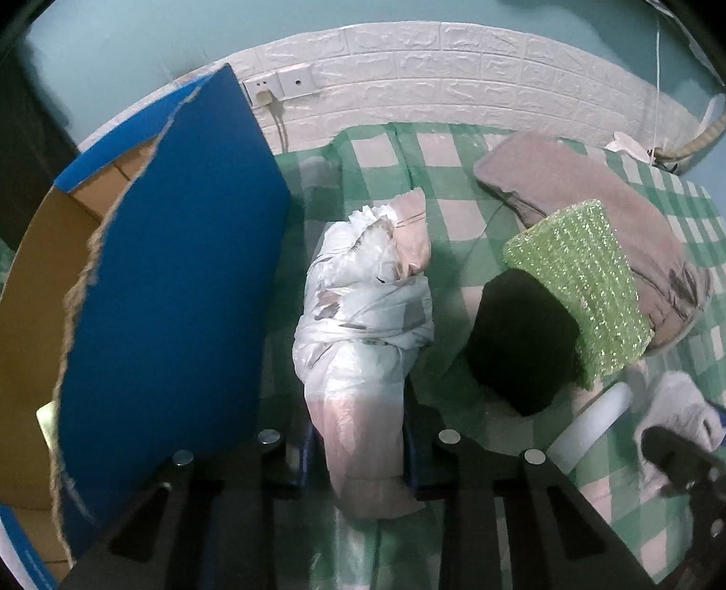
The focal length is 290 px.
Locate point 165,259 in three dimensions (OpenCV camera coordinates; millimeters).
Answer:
(-63, -12, 76)

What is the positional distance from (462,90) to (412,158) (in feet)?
1.766

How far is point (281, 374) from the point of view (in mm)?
143

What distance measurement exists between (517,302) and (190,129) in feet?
0.492

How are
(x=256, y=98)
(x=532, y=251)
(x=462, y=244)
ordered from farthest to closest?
(x=256, y=98) > (x=462, y=244) > (x=532, y=251)

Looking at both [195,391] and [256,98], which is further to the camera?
[256,98]

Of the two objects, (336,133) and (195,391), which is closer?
(195,391)

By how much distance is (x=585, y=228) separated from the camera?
13.4 centimetres

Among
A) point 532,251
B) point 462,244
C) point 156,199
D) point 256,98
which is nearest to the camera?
point 156,199

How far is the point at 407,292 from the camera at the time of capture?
0.096 meters

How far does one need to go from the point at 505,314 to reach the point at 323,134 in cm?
71.0

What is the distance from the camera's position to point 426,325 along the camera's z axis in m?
0.100

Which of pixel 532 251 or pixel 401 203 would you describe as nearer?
pixel 401 203

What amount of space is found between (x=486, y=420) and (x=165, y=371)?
0.140 meters

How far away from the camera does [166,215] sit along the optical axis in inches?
2.97

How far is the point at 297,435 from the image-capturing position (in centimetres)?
7.8

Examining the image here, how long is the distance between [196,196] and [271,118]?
0.672 m

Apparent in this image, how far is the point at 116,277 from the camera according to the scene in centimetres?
5.5

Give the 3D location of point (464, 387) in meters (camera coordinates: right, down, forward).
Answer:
(0.051, 0.046, 0.132)

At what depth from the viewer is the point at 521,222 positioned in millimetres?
179

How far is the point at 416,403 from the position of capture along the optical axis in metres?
0.092

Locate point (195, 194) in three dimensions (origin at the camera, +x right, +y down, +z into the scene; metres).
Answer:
(-0.063, -0.039, 0.091)

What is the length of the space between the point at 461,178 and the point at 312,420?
192mm
